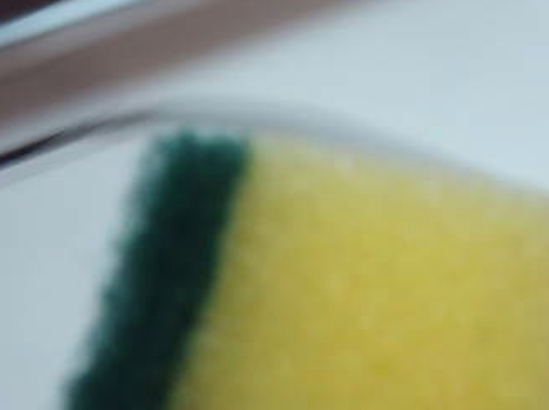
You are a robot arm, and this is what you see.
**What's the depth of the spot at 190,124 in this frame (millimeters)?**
About 457 mm from the camera.

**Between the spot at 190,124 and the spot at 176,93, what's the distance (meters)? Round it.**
Best guess: 0.04 m.

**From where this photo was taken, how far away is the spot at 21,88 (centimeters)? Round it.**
Roughly 51 cm from the viewpoint.

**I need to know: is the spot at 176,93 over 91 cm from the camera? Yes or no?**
No

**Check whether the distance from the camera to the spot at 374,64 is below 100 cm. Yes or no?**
Yes

